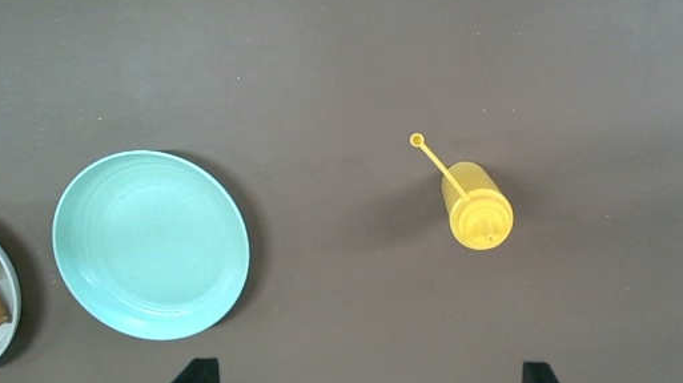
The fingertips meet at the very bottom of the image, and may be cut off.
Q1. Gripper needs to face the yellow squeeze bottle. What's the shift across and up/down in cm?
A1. 6.3 right, 1.8 up

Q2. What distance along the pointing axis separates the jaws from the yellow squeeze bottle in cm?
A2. 21.3

